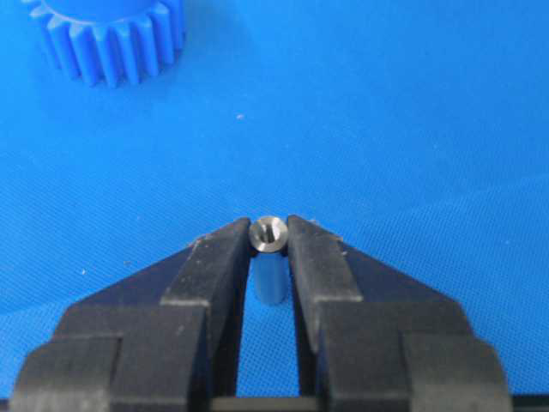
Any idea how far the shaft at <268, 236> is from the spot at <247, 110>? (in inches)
3.8 inches.
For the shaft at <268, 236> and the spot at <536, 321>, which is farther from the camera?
The spot at <536, 321>.
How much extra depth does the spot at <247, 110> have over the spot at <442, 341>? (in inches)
6.4 inches.
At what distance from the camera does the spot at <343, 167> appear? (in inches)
8.9 inches.
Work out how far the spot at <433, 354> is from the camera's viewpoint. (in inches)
2.9 inches.
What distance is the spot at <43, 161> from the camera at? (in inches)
8.6 inches.
